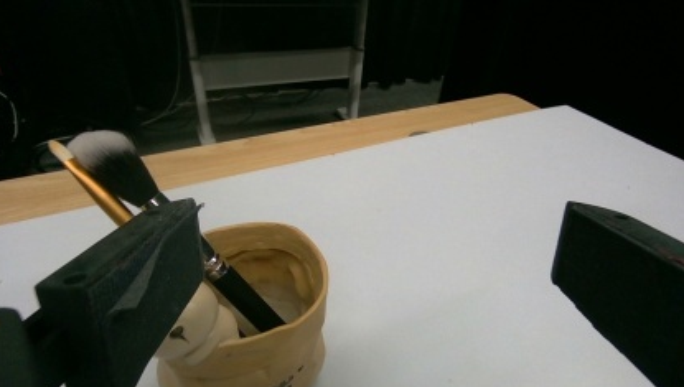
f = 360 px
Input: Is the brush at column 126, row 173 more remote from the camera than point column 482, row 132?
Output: no
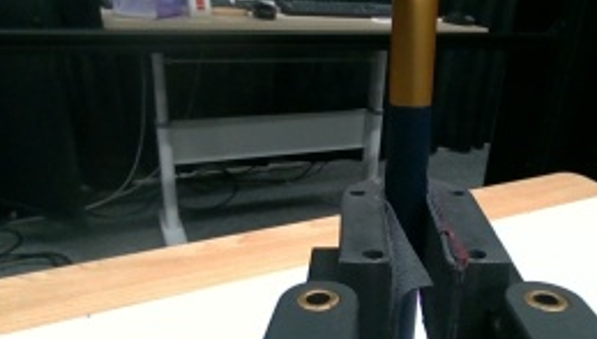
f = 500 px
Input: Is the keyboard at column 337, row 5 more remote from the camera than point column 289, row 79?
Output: no
